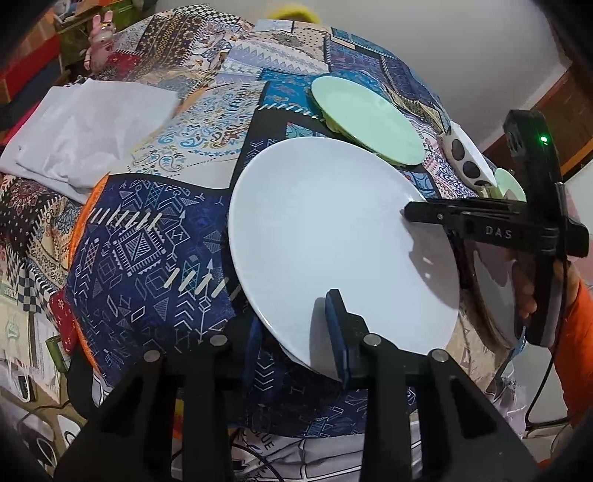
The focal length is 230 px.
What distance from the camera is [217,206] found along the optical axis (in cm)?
14.3

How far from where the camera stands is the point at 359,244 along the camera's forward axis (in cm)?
16.1

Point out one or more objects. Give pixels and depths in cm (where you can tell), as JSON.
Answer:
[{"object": "white plate", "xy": [333, 237], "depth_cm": 15.4}, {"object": "folded white cloth", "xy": [85, 125]}]

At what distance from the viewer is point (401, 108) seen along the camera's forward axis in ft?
1.103

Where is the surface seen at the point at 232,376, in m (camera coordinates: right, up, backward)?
(-0.022, -0.045, -0.064)

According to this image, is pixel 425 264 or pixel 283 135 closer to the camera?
pixel 425 264

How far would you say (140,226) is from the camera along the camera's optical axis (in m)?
0.124

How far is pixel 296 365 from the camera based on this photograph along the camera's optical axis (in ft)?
0.378

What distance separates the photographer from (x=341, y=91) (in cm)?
28.3

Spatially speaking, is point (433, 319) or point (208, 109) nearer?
point (433, 319)

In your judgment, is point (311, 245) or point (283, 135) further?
point (283, 135)

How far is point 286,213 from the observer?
14.3 cm

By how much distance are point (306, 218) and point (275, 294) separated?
59mm

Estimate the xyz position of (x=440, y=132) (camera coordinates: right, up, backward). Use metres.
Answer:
(0.377, 0.280, -0.463)

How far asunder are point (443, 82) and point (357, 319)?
1.998 metres

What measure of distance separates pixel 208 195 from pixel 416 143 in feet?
0.977

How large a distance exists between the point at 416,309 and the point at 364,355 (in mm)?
100

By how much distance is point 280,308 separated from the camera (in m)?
0.108
